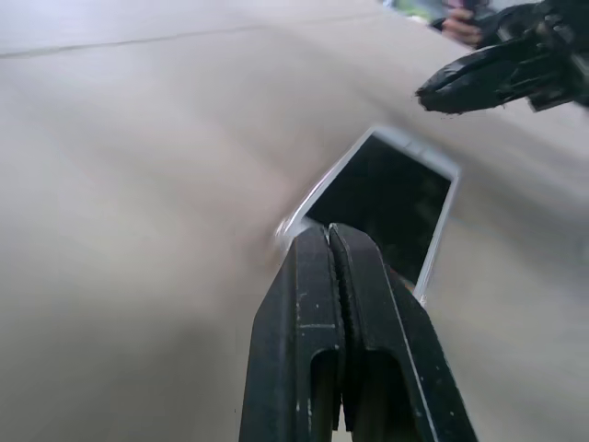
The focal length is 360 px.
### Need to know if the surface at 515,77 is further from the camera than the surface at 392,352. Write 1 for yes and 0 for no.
1

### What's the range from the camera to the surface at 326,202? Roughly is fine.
Estimated at 16 cm.

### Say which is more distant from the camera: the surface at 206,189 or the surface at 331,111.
the surface at 331,111

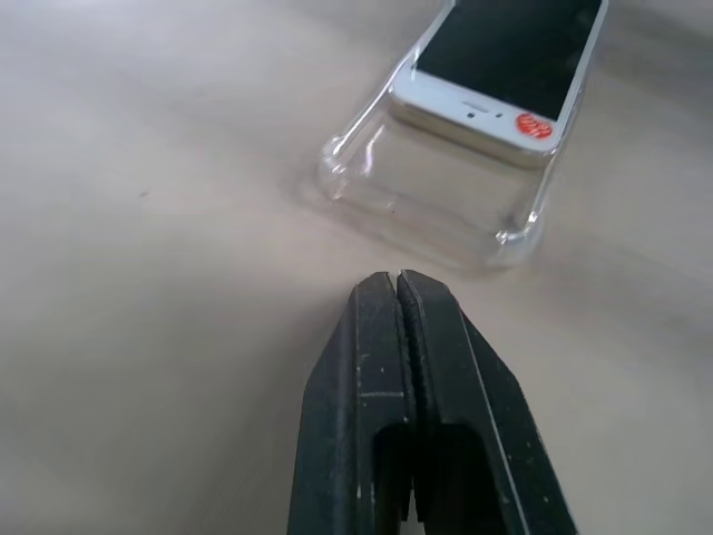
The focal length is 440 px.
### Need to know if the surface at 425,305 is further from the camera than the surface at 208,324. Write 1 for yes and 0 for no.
0

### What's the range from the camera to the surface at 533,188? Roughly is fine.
Estimated at 12 cm.

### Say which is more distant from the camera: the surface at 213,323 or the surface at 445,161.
the surface at 445,161

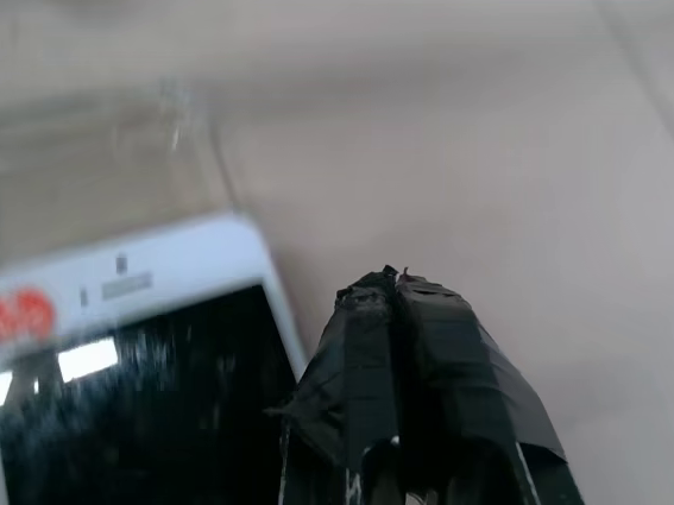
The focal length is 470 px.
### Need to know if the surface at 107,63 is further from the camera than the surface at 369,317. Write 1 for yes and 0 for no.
1

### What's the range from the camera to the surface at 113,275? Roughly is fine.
Estimated at 10 cm.

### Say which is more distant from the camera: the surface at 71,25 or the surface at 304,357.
the surface at 71,25

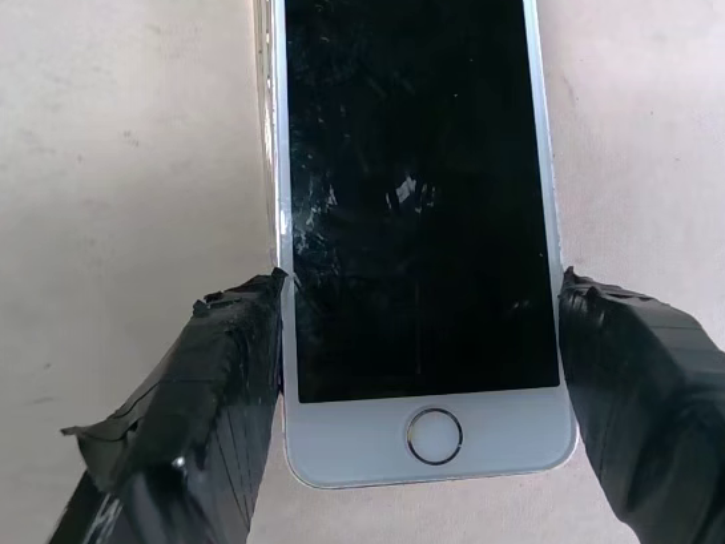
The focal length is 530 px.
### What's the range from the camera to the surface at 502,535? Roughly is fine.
Estimated at 11 cm.

